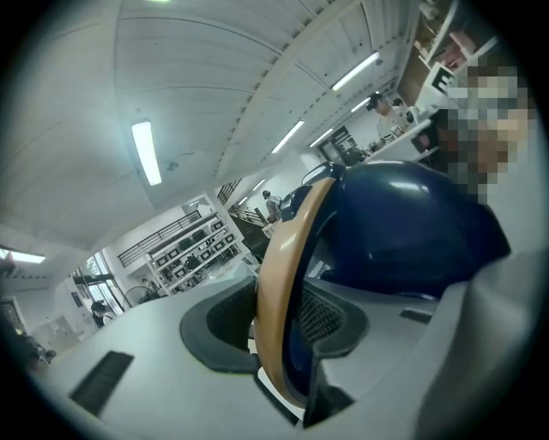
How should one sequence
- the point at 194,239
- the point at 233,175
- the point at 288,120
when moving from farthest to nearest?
the point at 233,175 > the point at 288,120 > the point at 194,239

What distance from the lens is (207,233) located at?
2797 millimetres

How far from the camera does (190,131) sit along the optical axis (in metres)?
1.599

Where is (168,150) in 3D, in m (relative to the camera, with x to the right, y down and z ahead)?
(-1.663, -1.034, 1.600)

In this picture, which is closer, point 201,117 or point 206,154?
point 201,117

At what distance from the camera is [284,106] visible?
231.2 centimetres

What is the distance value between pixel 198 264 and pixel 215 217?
4.190ft

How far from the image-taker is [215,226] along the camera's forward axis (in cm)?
297.9

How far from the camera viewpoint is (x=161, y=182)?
6.917ft

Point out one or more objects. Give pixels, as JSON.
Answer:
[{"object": "lid", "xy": [404, 231]}]

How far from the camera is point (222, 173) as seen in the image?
10.946 ft

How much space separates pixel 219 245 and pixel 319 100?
4471mm

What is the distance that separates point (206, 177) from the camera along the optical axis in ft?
10.686

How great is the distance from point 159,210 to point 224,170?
1.921 meters

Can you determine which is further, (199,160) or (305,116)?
(305,116)

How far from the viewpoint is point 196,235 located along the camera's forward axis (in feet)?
8.551

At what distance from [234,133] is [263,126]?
781 millimetres

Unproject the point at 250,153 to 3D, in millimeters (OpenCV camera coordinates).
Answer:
(-673, -1823, 3543)
